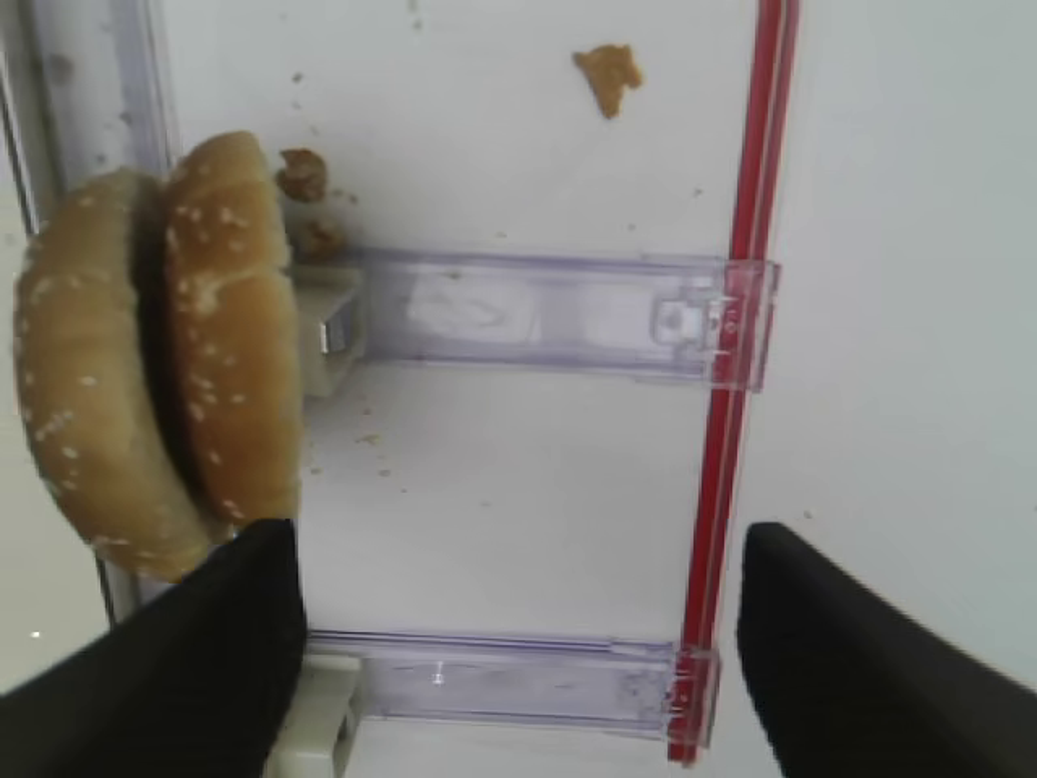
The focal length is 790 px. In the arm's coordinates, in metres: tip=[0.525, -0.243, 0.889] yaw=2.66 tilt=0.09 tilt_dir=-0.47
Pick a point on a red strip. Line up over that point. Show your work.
Red strip: at (751, 198)
Spot straight below the gripper: (556, 326)
Offset right in the image: about 0.051 m
Offset up in the image: about 0.038 m
Image right, in the arm's axes = (cos(yaw), sin(yaw)) = (cos(2.66), sin(2.66)) = (-0.886, 0.463)
Image up, in the arm's axes = (-sin(yaw), cos(yaw)) = (-0.463, -0.886)
Move = offset right * image right + offset up * image up = 0.051 * (-0.886, 0.463) + 0.038 * (-0.463, -0.886) = (-0.063, -0.010) m
Target = tip + move = (0.525, -0.243) + (-0.063, -0.010) = (0.462, -0.253) m
Length of the move = sqrt((-0.063)^2 + (-0.010)^2) = 0.064 m
Already lined up (within 0.02 m)? 0.064 >= 0.02, so no
